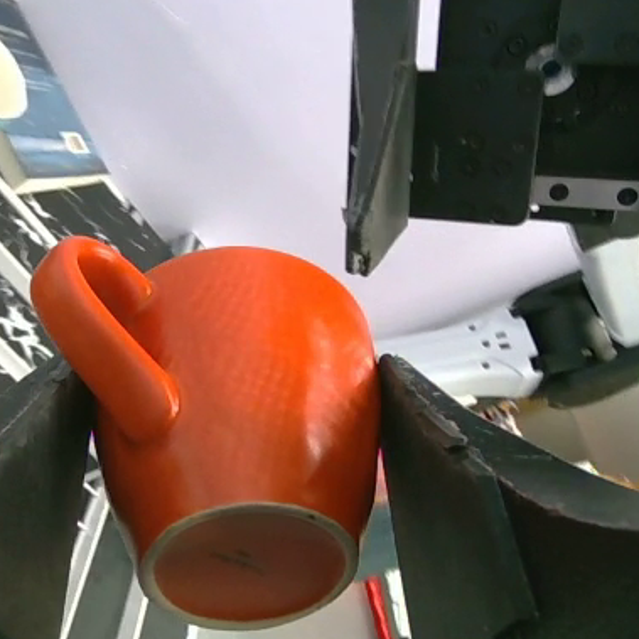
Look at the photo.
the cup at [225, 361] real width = 5.6 cm
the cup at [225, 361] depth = 11.4 cm
